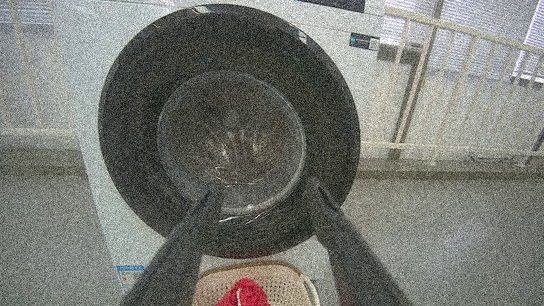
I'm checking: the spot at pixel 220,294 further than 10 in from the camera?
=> Yes.
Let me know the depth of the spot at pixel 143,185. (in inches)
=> Approx. 16.6 in.
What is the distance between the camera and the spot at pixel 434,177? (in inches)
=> Approx. 64.5 in.
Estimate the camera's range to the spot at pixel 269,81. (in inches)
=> Approx. 15.5 in.
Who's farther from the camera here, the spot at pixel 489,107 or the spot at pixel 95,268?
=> The spot at pixel 489,107.
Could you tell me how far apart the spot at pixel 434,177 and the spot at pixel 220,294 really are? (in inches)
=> Approx. 71.5 in.
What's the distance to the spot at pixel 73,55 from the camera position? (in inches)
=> Approx. 13.5 in.
